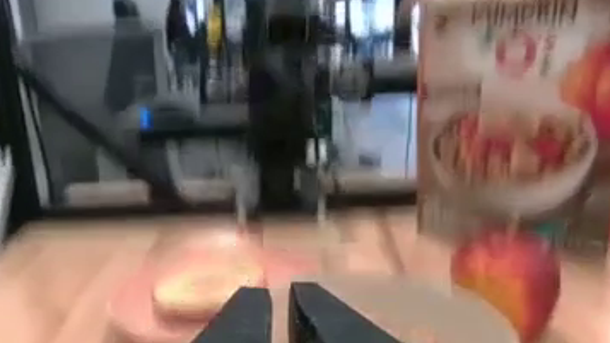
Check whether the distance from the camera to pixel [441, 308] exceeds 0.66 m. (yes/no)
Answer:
No
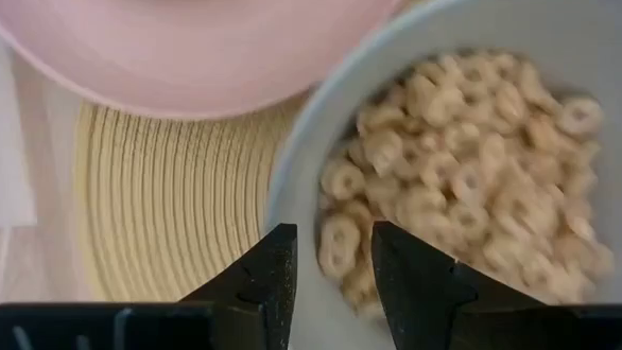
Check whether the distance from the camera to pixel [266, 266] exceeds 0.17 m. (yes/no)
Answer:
No
